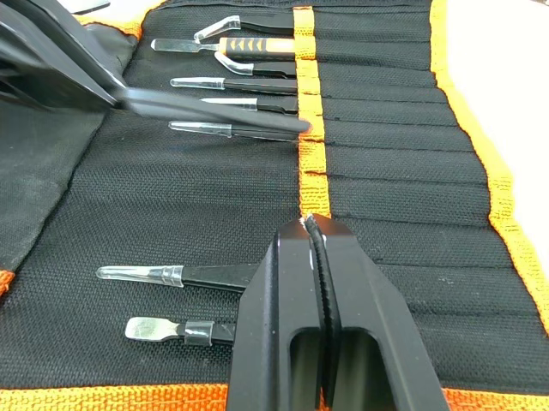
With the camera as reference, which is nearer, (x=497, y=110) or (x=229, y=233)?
(x=229, y=233)

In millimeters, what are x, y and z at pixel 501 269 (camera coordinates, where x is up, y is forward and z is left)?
(-21, 106, -73)

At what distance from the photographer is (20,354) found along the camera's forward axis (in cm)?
8.9

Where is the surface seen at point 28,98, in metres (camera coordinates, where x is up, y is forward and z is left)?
(0.036, 0.116, 0.086)

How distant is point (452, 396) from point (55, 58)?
0.151m

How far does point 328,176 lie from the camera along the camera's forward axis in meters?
0.127

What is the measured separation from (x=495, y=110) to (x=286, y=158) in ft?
0.345

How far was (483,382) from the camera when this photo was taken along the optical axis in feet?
0.288

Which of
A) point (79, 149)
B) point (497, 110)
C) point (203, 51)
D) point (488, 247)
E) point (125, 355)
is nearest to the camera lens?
point (125, 355)

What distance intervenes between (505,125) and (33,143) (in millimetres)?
199

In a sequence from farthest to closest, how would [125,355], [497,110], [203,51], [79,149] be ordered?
[203,51], [497,110], [79,149], [125,355]

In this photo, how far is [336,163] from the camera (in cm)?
13.1

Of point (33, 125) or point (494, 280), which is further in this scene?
point (33, 125)

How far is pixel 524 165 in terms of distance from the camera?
13.3 centimetres

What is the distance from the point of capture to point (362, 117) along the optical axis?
0.149 metres

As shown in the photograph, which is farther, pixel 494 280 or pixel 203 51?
pixel 203 51

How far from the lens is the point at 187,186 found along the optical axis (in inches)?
4.91

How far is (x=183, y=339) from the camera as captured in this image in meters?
0.094

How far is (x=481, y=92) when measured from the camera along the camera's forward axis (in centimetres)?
16.4

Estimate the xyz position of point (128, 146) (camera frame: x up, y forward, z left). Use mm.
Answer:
(23, 135, 59)

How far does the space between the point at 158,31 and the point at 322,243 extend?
0.168 metres

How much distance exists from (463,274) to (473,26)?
0.178 meters
